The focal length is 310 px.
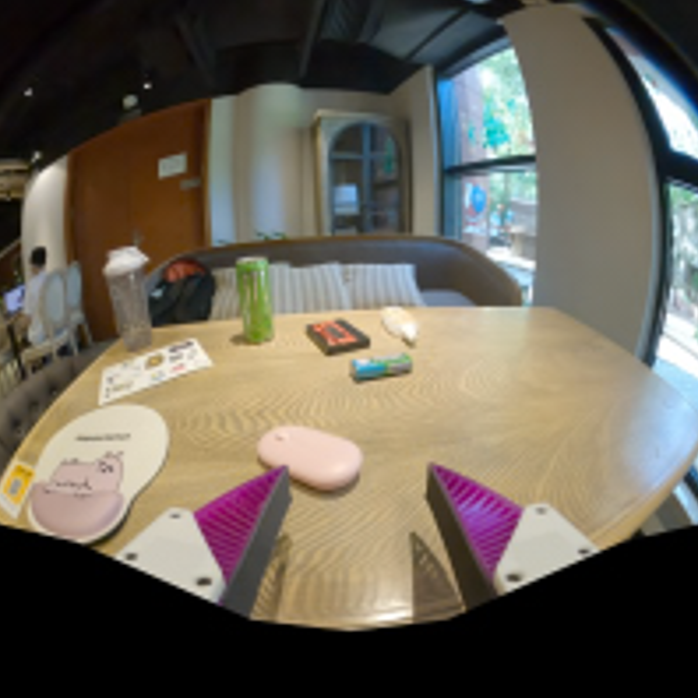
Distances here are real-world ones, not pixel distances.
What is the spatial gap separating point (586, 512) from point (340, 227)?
2632 millimetres

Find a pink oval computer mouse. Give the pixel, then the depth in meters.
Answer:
[308,456], 0.263 meters

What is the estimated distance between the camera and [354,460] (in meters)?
0.258

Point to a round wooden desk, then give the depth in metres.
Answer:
[537, 400], 0.352 metres

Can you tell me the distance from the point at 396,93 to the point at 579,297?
2.785 metres

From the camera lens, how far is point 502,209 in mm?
1654

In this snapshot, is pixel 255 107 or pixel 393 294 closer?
pixel 393 294

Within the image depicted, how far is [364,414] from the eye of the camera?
350 mm

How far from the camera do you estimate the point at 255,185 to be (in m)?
2.495

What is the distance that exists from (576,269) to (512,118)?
112.2 cm

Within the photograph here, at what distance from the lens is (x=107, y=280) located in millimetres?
465

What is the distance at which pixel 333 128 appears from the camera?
2129 millimetres

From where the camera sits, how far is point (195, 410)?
358 millimetres

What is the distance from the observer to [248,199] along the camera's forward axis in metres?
2.528

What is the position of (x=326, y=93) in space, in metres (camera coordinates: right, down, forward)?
(-0.237, -2.638, 2.333)

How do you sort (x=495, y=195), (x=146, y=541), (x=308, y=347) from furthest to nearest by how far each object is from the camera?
1. (x=495, y=195)
2. (x=308, y=347)
3. (x=146, y=541)

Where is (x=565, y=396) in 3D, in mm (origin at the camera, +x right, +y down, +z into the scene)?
(303, 66, 349)

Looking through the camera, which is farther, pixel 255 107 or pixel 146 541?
pixel 255 107

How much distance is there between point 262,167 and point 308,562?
9.969 feet
